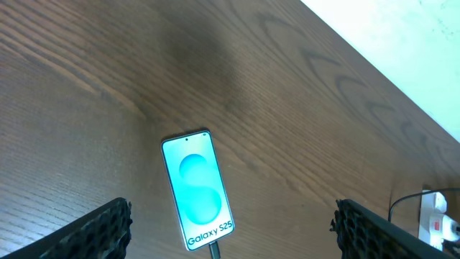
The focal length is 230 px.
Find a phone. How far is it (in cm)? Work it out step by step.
Location: (206, 221)
Endpoints: (183, 134), (211, 241)
Apparent size = √((211 − 183)² + (241 − 134)²) = 111 px
Actual size ≈ 14.7 cm
Distance from the camera = focal length × actual size / apparent size = 230 × 14.7 / 111 = 30.5 cm
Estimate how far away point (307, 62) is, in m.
0.449
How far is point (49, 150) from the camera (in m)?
0.250
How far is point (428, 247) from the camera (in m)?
0.063
